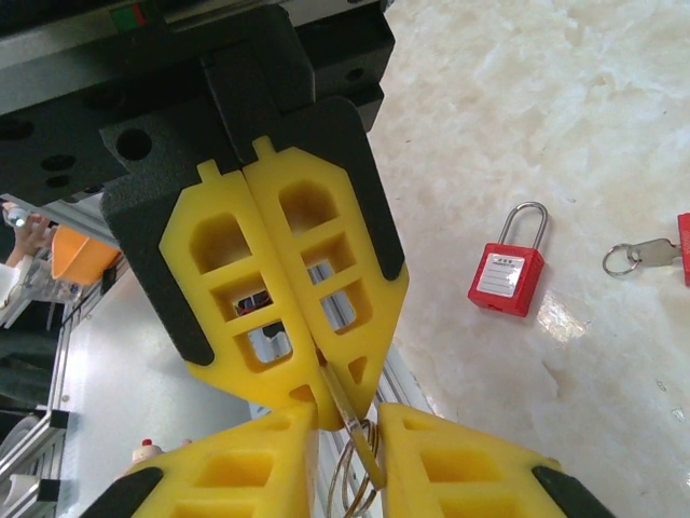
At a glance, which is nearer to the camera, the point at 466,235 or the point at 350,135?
the point at 350,135

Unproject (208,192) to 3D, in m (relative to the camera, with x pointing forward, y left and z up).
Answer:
(0.079, 0.025, 0.013)

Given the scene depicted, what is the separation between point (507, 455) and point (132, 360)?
67.0cm

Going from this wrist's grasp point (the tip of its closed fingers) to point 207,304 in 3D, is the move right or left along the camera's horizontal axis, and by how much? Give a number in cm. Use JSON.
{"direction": "left", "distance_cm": 2.8}

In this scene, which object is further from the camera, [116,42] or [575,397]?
[575,397]

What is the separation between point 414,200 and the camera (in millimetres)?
408

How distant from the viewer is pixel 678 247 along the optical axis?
0.246 metres

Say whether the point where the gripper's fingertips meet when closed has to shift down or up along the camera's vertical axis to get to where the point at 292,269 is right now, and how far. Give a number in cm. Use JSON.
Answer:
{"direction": "up", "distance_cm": 3.4}

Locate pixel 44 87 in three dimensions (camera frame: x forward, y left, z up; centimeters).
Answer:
(7.1, 5.1, 3.0)

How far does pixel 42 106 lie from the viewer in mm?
72

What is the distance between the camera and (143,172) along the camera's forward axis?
77 millimetres

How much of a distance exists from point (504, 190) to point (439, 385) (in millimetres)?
167

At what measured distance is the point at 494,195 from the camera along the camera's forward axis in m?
0.354

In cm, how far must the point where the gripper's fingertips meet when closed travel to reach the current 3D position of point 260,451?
2.8

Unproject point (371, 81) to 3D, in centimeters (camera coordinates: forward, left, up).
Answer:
(12.3, -0.8, 5.3)

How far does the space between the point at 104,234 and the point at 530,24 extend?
63.3 centimetres

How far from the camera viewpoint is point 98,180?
0.104m

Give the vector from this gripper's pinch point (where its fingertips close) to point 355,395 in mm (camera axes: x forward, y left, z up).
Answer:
(2, -2, 6)

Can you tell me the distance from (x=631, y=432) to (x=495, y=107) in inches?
11.38

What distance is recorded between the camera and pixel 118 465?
0.535m

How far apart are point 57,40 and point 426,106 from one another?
0.429m

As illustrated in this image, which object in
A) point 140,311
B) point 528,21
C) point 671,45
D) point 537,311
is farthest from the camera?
point 140,311

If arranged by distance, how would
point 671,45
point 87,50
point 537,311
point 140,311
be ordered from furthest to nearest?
point 140,311, point 671,45, point 537,311, point 87,50

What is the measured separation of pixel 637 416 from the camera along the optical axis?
0.233 meters

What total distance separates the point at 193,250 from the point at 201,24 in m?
0.040

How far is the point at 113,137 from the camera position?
0.077 metres
